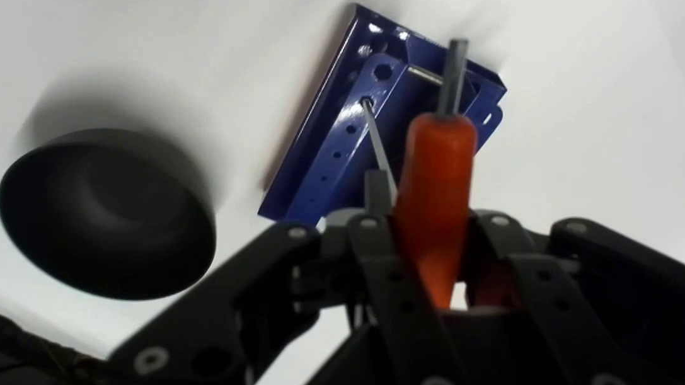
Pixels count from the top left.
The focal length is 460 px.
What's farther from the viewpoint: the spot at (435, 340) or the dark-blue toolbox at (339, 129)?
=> the dark-blue toolbox at (339, 129)
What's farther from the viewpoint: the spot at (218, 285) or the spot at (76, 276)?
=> the spot at (76, 276)
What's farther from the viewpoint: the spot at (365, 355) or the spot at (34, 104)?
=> the spot at (34, 104)
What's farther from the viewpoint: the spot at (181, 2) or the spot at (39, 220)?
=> the spot at (39, 220)
